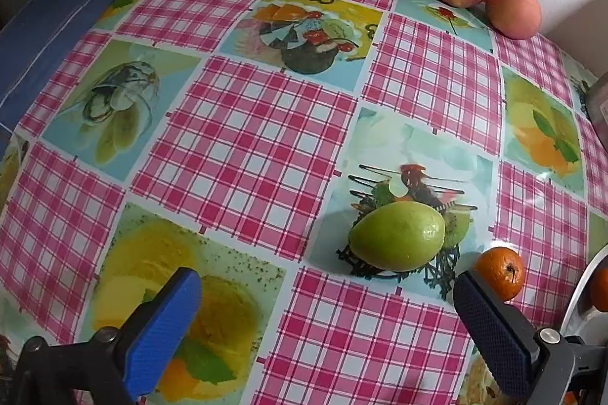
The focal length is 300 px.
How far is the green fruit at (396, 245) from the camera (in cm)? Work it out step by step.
Real size ≈ 3.8 cm
Edges: (396, 201), (396, 271)
Size in the image = 271 - 201 = 70 px
Depth = focal length · real size / size in the image = 300 · 3.8 / 70 = 16.3 cm
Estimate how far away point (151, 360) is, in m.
0.067
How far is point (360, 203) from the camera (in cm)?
19.2
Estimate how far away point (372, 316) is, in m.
0.167
